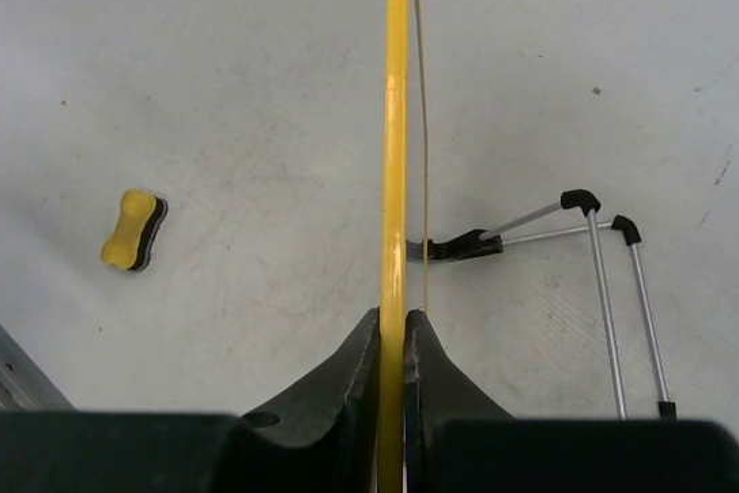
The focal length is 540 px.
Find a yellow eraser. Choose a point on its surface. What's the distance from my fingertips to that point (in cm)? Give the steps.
Where the fingertips would meet: pixel (396, 320), depth ≈ 14.9 cm
Yellow eraser: pixel (127, 247), depth ≈ 47.6 cm
Forward = object depth - fingertip depth = 47.6 - 14.9 = 32.7 cm
Right of the fingertips ≈ -25.6 cm
Down from the fingertips ≈ -2.9 cm
Straight-line distance = √(forward² + right² + down²) = √(32.7² + (-25.6)² + (-2.9)²) = 41.6 cm
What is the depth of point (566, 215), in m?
0.407
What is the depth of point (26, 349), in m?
0.502
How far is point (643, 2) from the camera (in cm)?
42.6
